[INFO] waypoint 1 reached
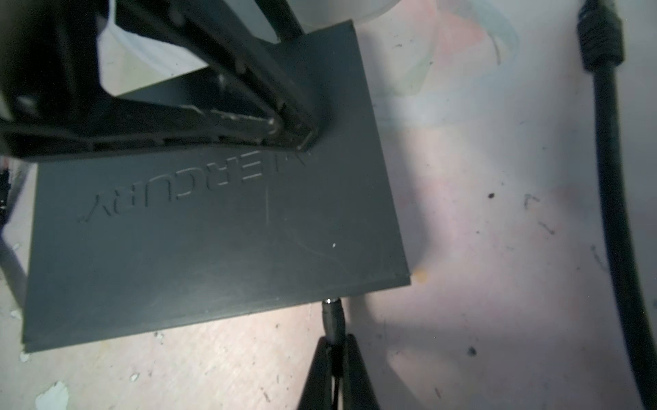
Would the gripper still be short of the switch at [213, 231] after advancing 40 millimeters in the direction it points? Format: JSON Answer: {"estimate": false}
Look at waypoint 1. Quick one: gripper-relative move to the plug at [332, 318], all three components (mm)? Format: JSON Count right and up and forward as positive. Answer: {"right_mm": 0, "up_mm": 14, "forward_mm": 1}
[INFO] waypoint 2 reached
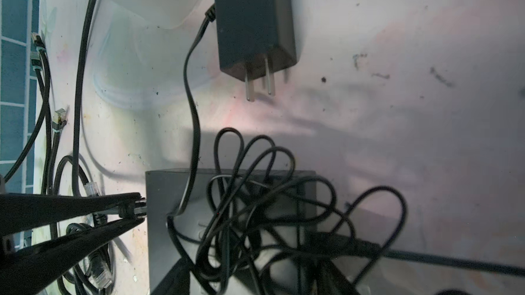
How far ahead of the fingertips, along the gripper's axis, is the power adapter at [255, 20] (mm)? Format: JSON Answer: {"estimate_mm": 46}
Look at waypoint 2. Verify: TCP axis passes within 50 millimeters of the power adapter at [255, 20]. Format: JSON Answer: {"estimate": false}
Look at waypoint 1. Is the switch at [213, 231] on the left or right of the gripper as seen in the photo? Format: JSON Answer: {"estimate": "left"}
